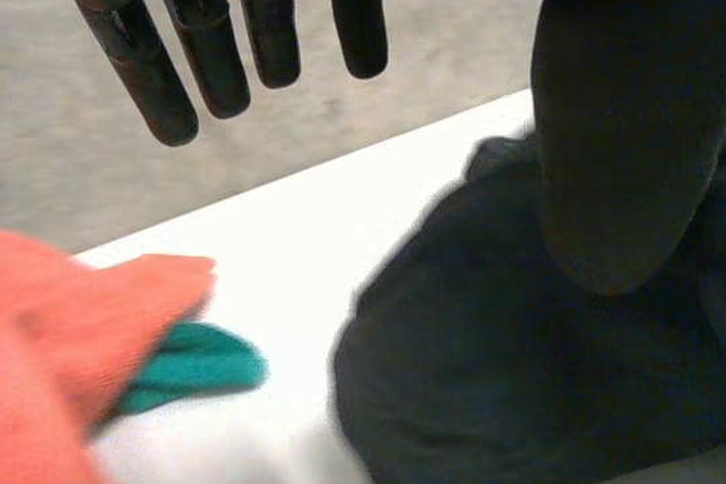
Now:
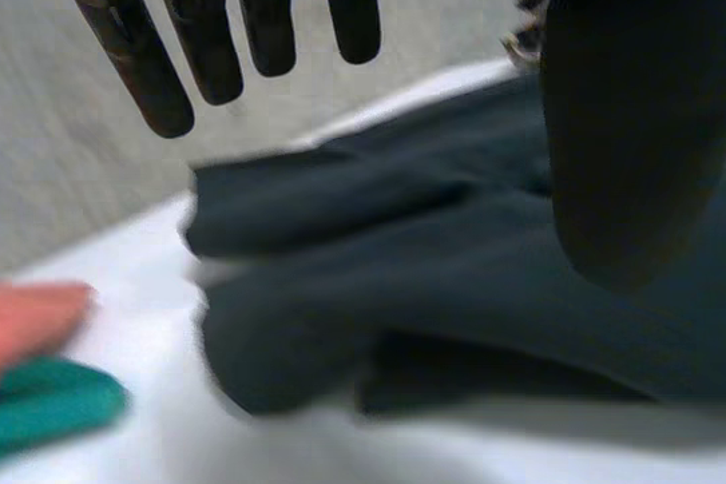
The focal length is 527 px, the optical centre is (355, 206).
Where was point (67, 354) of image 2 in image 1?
[200, 319]
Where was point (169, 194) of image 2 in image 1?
[261, 177]
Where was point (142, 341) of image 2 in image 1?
[266, 317]
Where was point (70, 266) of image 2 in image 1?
[178, 235]
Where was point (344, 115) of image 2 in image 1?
[425, 118]
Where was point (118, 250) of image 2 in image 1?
[222, 226]
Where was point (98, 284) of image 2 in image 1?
[211, 257]
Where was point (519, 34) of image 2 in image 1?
hidden
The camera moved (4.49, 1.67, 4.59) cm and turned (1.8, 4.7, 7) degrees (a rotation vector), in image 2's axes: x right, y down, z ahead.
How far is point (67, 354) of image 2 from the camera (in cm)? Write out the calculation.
Match in image 1: (200, 319)
Lens distortion: small
Without the rotation = (200, 319) rotated by (-1.8, -4.7, -7) degrees = (167, 361)
Parallax in x = 167 − 67 = 100 px
Pixels from centre = 167 − 355 = -188 px
Depth = (focal length × move right − pixels from centre × move ahead) / parallax = (527 × 4.49 − (-188) × 4.59) / 100 = (2366.23 − (-862.92)) / 100 = 3229.15 / 100 = 32.3 cm
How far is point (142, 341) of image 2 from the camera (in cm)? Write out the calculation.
Match in image 1: (266, 317)
Lens distortion: small
Without the rotation = (266, 317) rotated by (-1.8, -4.7, -7) degrees = (236, 349)
Parallax in x = 236 − 142 = 94 px
Pixels from centre = 236 − 355 = -119 px
Depth = (focal length × move right − pixels from centre × move ahead) / parallax = (527 × 4.49 − (-119) × 4.59) / 94 = (2366.23 − (-546.21)) / 94 = 2912.44 / 94 = 31.0 cm
